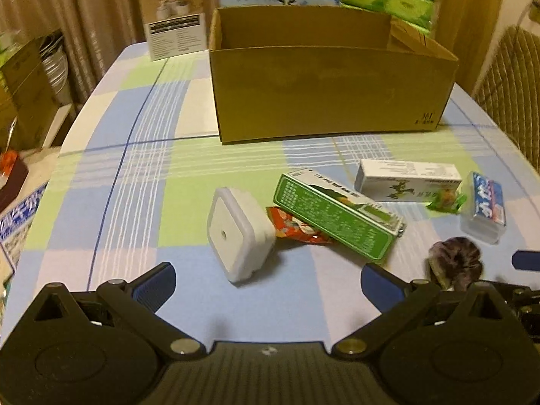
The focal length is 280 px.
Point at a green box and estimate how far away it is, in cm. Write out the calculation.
Pixel: (353, 219)
Endpoints: (280, 177), (392, 242)
Span in pixels = sqrt((392 - 280)^2 + (242 - 177)^2) = 129 px
Physical span ≈ 11.2 cm
Depth = focal length * physical span / span in pixels = 280 * 11.2 / 129 = 24.3 cm
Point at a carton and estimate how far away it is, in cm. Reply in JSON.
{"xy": [292, 70], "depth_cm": 28.8}
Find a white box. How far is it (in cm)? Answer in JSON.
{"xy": [381, 180], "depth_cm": 27.7}
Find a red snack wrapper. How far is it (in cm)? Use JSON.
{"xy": [288, 226], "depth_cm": 25.1}
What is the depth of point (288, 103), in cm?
32.4
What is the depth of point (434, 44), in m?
0.333
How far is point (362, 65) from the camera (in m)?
0.290
